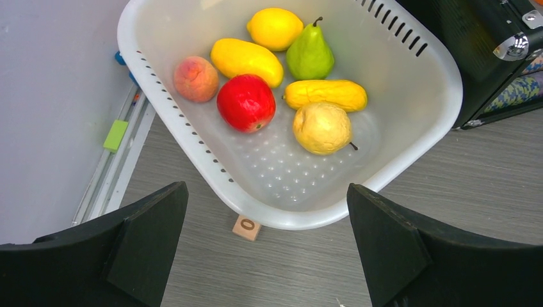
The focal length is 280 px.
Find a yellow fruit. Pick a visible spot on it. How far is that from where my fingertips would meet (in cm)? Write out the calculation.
Where the fingertips would meet: pixel (265, 188), depth ≈ 14.9 cm
Yellow fruit: pixel (240, 57), depth ≈ 40.4 cm
Ahead = object depth - fingertip depth = 40.4 - 14.9 = 25.5 cm
Right of the fingertips ≈ -4.2 cm
Down from the fingertips ≈ -15.9 cm
Distance = sqrt(ahead^2 + right^2 + down^2) = sqrt(25.5^2 + (-4.2)^2 + (-15.9)^2) = 30.3 cm
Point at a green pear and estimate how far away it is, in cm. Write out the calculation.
Pixel: (310, 55)
Edges: (302, 31), (316, 79)
Apparent size = sqrt((316 - 302)^2 + (79 - 31)^2) = 50 px
Real size ≈ 6.9 cm
Distance = focal length * real size / apparent size = 280 * 6.9 / 50 = 38.6 cm
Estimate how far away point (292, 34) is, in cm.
42.5
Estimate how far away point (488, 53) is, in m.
0.24
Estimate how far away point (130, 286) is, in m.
0.09
